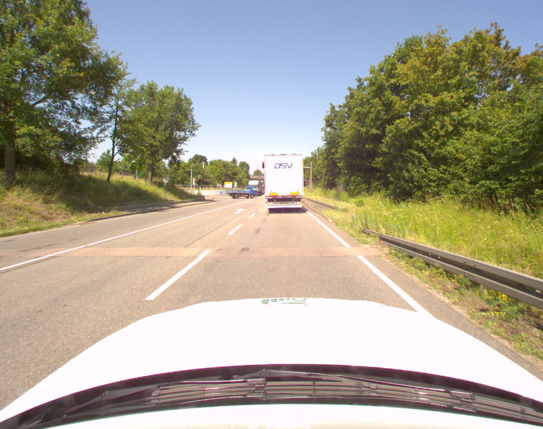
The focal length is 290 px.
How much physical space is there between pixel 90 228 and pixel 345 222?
1081 centimetres

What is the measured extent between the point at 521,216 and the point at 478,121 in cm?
662

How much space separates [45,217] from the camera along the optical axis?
649 inches

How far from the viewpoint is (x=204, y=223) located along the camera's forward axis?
13786 millimetres

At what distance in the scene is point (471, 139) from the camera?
36.3 ft

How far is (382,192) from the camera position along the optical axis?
19.9 m

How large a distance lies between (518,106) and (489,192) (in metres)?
2.86

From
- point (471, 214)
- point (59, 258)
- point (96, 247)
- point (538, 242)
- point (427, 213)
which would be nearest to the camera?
point (538, 242)

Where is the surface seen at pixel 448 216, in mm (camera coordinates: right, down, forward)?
(5808, 44, 9251)

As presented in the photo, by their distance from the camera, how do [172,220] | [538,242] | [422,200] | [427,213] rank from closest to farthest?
[538,242], [427,213], [422,200], [172,220]

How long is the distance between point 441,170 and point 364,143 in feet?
39.9

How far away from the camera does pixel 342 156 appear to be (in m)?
28.0

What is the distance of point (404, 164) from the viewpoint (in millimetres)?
16700

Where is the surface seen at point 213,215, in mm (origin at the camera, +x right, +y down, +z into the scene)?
(-3605, 26, 18111)

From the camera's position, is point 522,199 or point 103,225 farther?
point 103,225

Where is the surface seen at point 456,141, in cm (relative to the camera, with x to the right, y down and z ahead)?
(819, -319, 1223)

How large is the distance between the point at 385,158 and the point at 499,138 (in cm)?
1074

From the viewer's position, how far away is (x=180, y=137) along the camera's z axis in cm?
3351

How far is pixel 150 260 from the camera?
6460 mm

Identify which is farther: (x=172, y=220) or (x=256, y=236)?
(x=172, y=220)

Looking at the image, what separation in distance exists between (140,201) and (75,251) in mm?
20769

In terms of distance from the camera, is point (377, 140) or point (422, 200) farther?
point (377, 140)

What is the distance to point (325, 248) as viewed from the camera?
288 inches
